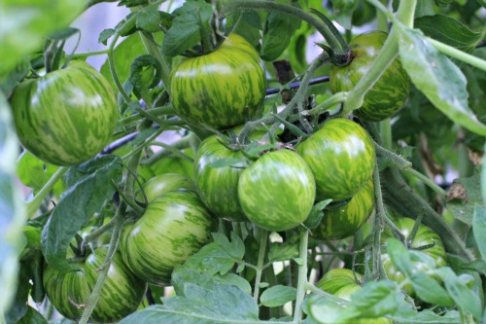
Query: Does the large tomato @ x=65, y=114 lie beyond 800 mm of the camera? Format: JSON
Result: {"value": false}
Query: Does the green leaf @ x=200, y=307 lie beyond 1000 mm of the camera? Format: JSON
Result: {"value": false}
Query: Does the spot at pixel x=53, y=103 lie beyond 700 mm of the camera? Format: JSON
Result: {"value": false}
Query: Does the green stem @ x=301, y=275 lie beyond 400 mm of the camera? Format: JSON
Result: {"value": true}
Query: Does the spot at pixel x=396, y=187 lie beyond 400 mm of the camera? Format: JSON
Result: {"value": true}
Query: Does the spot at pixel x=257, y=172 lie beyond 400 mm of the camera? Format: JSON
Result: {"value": true}
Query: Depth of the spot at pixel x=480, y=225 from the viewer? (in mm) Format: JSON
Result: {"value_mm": 564}
